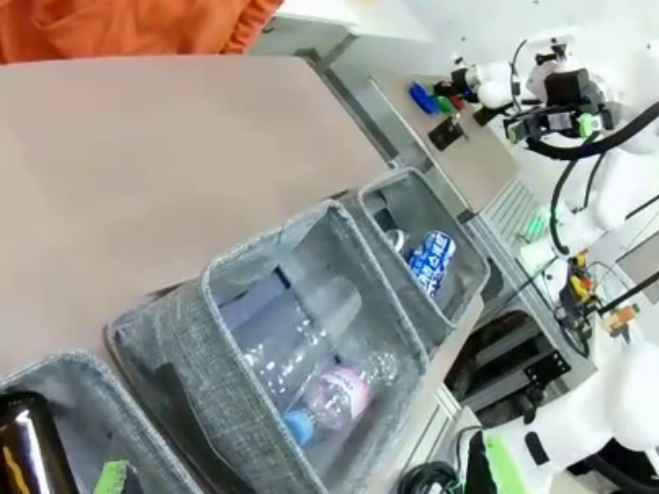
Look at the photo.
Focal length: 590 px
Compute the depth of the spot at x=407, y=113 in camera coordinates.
2.01 meters.

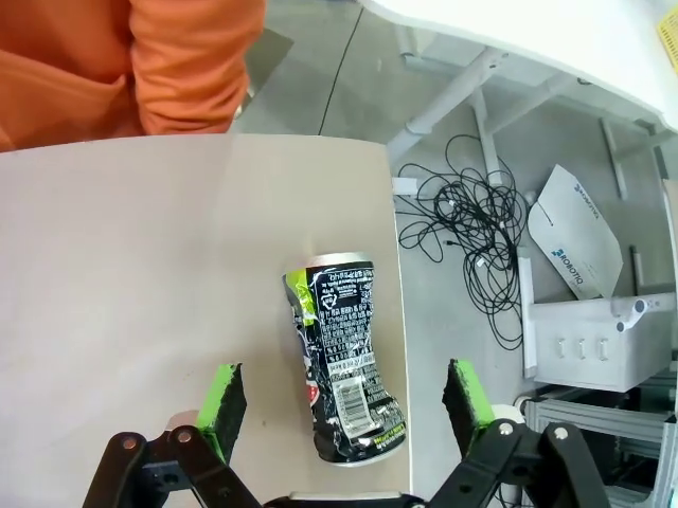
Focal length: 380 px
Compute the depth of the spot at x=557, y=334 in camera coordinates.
1.17 meters.

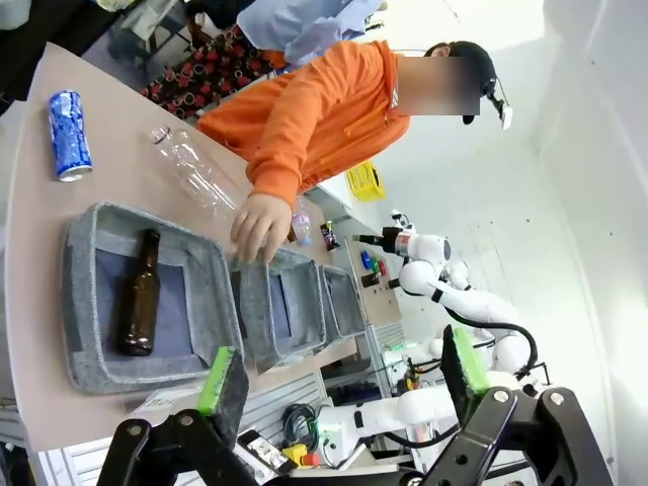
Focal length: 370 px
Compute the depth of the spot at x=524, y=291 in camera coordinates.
3.29 meters.

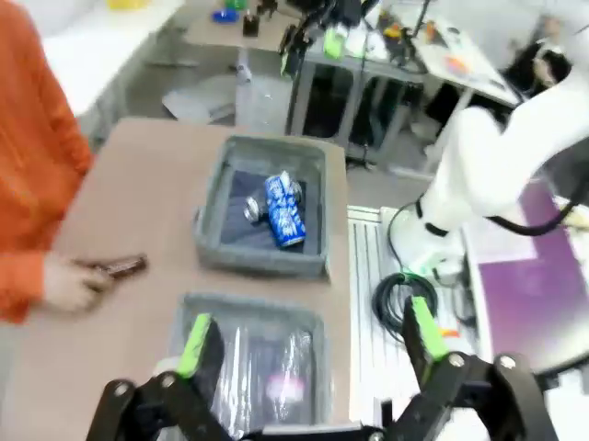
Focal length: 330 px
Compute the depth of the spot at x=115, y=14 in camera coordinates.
1.35 meters.

